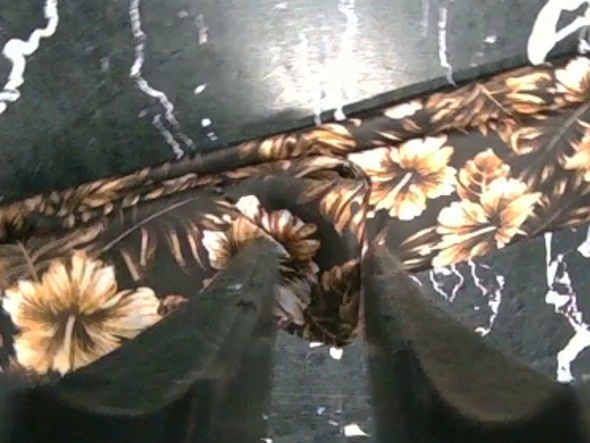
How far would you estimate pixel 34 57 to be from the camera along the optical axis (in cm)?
13.9

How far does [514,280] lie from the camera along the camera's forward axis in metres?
0.19

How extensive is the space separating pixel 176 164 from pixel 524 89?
8.3 cm

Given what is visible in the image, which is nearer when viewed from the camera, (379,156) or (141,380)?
(141,380)

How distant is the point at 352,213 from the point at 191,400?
80mm

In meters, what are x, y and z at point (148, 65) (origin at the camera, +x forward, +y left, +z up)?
(0.145, 0.031, 0.033)

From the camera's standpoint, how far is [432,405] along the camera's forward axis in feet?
0.21

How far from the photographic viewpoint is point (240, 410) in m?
0.10

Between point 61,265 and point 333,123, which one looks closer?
point 61,265

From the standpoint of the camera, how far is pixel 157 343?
9.2 centimetres

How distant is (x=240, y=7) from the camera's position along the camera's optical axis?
144 millimetres

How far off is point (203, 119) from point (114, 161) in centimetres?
2.1

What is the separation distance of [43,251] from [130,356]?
0.06 metres

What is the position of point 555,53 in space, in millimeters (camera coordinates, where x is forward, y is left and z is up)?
(166, -65, 42)

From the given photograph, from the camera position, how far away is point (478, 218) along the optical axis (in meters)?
0.17

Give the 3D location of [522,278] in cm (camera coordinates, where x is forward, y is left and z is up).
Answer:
(19.4, -6.5, -1.6)

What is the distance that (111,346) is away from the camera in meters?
0.14

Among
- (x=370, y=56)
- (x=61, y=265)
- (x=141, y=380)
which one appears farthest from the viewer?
(x=370, y=56)

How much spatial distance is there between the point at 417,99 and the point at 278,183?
0.134 feet

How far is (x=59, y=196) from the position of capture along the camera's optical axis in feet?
0.49

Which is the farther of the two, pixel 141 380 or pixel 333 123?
pixel 333 123

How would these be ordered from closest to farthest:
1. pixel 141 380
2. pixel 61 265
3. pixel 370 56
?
1. pixel 141 380
2. pixel 61 265
3. pixel 370 56
